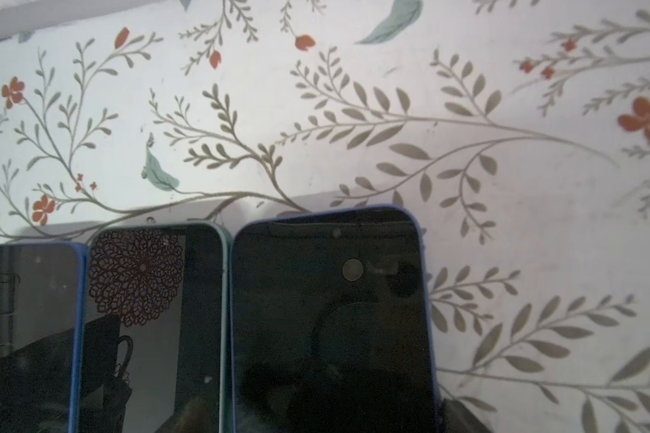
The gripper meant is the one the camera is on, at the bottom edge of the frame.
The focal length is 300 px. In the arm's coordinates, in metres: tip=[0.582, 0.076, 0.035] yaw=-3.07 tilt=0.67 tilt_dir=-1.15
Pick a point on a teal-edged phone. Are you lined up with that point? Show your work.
Teal-edged phone: at (154, 343)
Spot straight below the gripper: (324, 411)
Gap right in the image ≈ -0.070 m
Gap up in the image ≈ 0.019 m
Image right, in the arm's axes = (cos(yaw), sin(yaw)) = (cos(-3.07), sin(-3.07)) = (-0.997, -0.072)
Image up, in the arm's axes = (-sin(yaw), cos(yaw)) = (0.072, -0.997)
Move = gap right × image right + gap up × image up = -0.070 × (-0.997, -0.072) + 0.019 × (0.072, -0.997) = (0.071, -0.014) m
New position = tip + move = (0.582, 0.076) + (0.071, -0.014) = (0.653, 0.062) m
Length of the move = √(0.071² + (-0.014)²) = 0.072 m
Lined up (within 0.02 m)? 0.072 ≥ 0.02, so no
